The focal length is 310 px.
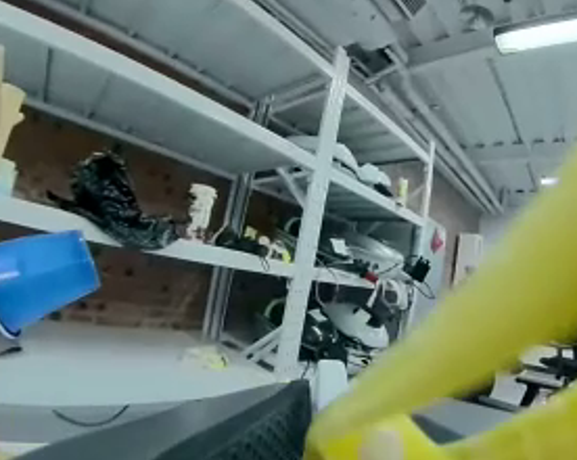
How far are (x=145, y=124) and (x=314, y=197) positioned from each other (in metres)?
0.732

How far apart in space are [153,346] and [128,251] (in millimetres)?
458

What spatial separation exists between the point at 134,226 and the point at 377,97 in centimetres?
235.9

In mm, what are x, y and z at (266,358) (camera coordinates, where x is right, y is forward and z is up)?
(-100, 1312, -556)

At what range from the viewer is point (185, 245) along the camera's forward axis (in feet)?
2.877

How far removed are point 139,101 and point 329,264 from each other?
0.985 meters

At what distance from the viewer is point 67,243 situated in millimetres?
212

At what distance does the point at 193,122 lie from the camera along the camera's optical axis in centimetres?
104.8

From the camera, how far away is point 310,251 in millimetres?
1230

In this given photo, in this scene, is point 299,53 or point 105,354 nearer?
point 105,354

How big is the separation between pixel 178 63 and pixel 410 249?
5.693 feet

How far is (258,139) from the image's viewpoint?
102.8cm

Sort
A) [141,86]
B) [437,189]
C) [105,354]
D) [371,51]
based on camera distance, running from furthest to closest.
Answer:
[437,189]
[371,51]
[105,354]
[141,86]

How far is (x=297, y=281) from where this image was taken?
3.920ft

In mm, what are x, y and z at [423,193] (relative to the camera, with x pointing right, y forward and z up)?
(871, 1921, 238)

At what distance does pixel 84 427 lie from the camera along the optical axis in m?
1.127

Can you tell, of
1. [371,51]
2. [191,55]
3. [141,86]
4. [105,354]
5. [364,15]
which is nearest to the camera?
[141,86]

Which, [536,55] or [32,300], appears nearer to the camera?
[32,300]

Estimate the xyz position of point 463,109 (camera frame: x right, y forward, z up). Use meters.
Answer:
(1.805, 2.876, 1.266)

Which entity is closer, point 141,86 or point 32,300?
point 32,300

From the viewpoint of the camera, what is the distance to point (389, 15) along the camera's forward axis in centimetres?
169.3

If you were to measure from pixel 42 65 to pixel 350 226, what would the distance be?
6.672ft

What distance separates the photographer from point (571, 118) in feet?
7.770
